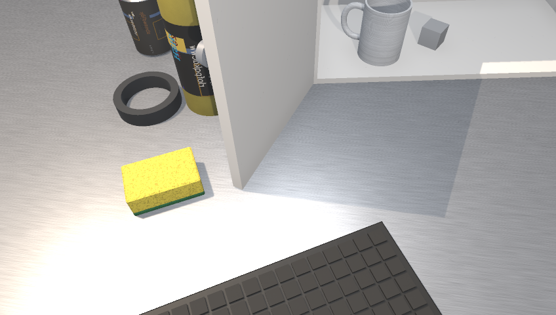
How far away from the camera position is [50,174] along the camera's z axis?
537 mm

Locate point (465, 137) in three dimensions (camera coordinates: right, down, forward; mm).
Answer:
(266, -28, 555)

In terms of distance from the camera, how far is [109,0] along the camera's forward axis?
825mm

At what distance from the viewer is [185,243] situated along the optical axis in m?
0.465

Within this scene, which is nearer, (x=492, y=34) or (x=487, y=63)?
(x=487, y=63)

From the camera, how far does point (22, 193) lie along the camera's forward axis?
1.699 feet

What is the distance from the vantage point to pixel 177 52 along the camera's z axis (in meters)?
0.518

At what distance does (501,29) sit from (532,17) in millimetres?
77

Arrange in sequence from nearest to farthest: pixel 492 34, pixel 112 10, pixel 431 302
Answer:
pixel 431 302 → pixel 492 34 → pixel 112 10

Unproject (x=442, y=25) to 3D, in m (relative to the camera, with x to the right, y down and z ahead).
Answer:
(0.277, -0.222, 0.656)

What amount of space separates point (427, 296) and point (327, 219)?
0.454 feet

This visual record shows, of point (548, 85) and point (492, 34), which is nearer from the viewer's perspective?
point (548, 85)

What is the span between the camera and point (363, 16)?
2.005 ft

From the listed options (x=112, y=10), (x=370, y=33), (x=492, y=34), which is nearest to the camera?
(x=370, y=33)

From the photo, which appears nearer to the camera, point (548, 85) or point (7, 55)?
point (548, 85)

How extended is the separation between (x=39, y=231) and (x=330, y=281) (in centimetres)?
35.8

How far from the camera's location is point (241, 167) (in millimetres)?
478

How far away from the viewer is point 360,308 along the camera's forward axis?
394 millimetres

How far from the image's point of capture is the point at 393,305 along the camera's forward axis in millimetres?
395

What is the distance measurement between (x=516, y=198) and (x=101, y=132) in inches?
22.73

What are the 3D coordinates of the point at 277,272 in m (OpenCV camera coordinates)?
(0.000, 0.123, 0.421)

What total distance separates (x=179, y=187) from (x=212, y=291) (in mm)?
133

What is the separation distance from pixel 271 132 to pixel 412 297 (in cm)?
26.6
